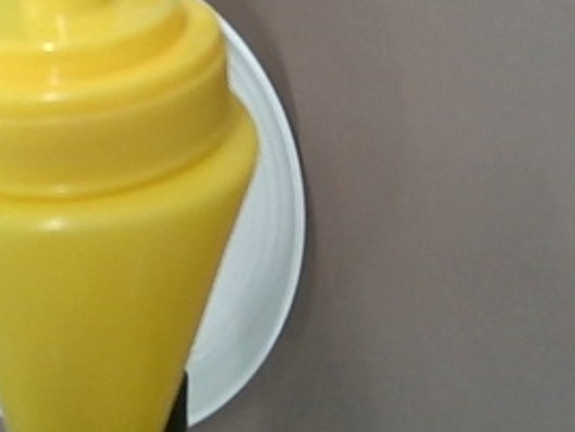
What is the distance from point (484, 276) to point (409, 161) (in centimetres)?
4.9

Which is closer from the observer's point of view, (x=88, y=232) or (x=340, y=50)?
(x=88, y=232)

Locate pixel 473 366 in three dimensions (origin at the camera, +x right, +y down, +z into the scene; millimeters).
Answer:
(66, 54, 318)

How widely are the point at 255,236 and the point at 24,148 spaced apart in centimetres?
24.2

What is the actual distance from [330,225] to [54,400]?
23.3cm

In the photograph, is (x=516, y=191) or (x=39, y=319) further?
(x=516, y=191)

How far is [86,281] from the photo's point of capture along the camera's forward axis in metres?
0.086

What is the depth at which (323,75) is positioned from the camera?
31.1 cm

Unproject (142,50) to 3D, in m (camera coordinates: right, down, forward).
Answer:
(-0.015, -0.018, 0.086)

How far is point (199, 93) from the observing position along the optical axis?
3.43 inches

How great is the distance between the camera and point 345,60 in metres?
0.308

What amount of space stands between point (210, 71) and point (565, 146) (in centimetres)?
22.9

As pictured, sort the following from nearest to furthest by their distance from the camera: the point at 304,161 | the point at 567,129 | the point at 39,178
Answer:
1. the point at 39,178
2. the point at 567,129
3. the point at 304,161

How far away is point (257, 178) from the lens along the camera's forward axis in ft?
1.044

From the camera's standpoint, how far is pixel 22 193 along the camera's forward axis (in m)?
0.082

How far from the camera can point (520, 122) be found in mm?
296

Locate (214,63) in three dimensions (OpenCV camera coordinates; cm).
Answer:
(-0.8, -1.7, 9.1)

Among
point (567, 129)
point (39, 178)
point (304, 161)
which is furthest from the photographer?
point (304, 161)

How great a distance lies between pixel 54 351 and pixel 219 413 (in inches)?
10.64

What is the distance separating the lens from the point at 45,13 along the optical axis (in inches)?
3.34

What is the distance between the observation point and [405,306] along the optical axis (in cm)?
32.1

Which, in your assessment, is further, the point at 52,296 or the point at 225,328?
the point at 225,328

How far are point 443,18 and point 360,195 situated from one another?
0.236 feet
